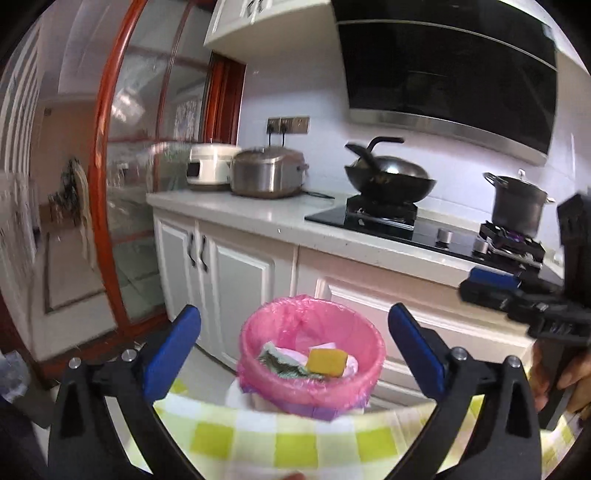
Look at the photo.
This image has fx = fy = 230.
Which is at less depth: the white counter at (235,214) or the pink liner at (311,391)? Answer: The pink liner.
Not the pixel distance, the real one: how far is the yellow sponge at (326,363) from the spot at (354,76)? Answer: 92.1cm.
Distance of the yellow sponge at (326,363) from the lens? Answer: 35.1cm.
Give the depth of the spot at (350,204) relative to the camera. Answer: 64.8cm.
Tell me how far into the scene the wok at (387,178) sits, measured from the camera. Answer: 53.4cm.
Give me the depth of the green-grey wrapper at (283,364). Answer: 34.6cm.
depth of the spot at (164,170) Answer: 105.1cm.
